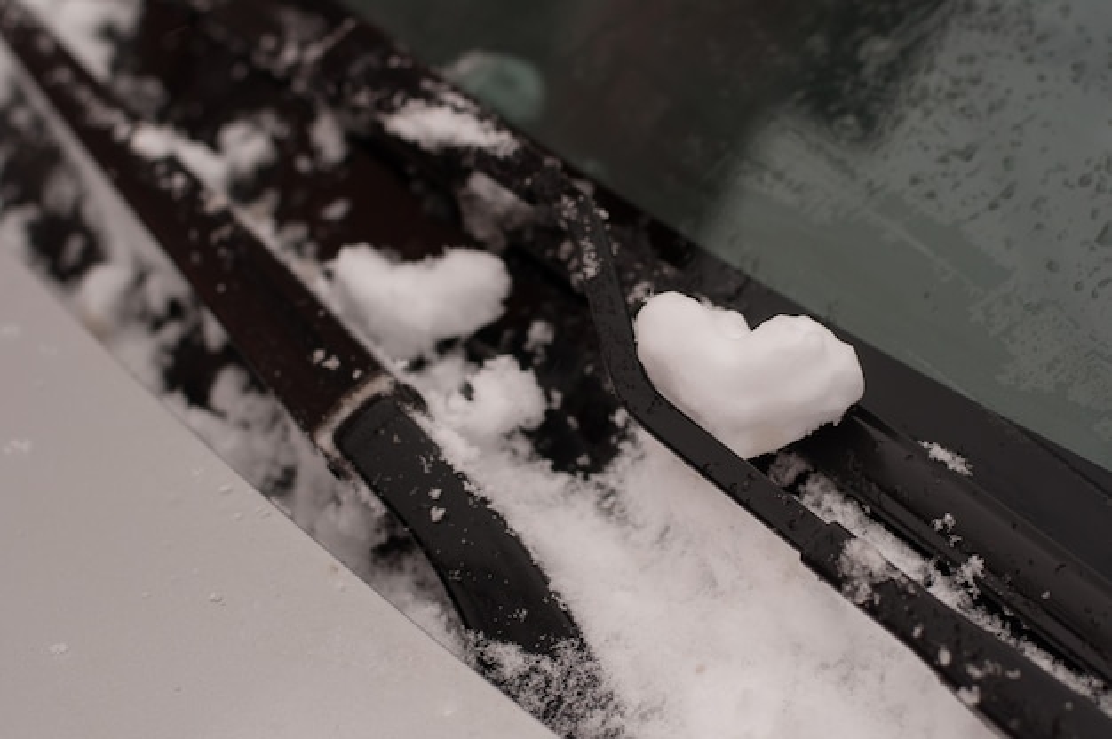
**How far away does the snow heart at pixel (746, 372) sit from the point where this was shot in millimetres?**
It's about 500 mm away.

**What is the longest measurement of the snow heart at pixel (746, 372) in millimetres?**
That's around 72 mm.

